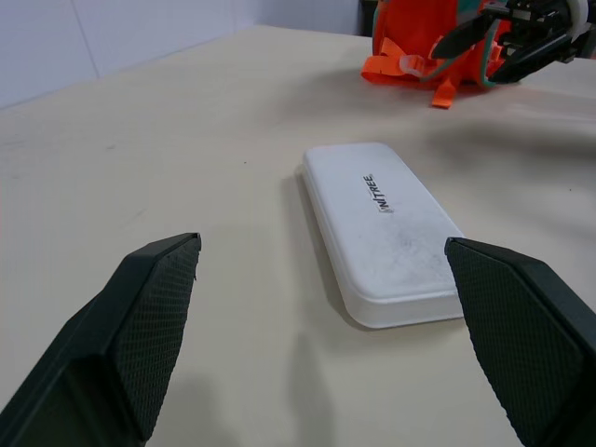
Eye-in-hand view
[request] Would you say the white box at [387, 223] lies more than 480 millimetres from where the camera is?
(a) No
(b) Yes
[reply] a
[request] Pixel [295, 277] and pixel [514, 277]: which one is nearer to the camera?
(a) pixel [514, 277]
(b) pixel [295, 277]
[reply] a
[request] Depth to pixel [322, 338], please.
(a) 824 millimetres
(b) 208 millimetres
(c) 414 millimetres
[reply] b
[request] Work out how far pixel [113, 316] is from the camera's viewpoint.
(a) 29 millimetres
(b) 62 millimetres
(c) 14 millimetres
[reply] b
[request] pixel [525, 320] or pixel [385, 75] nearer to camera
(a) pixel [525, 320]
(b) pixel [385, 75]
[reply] a
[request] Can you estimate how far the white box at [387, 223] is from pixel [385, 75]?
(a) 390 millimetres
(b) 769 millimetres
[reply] a
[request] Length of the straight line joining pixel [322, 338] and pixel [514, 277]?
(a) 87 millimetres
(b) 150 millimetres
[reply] b
